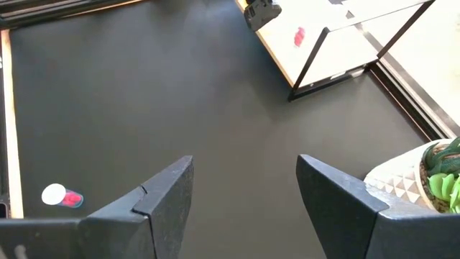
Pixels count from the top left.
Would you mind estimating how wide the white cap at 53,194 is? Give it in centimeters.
Looks like 2.9 cm.

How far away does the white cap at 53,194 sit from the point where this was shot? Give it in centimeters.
31.3 cm, roughly.

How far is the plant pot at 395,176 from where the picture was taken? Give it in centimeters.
The plant pot at 395,176 sits about 31.8 cm away.

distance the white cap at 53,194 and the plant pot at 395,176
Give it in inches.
approx 18.4 in

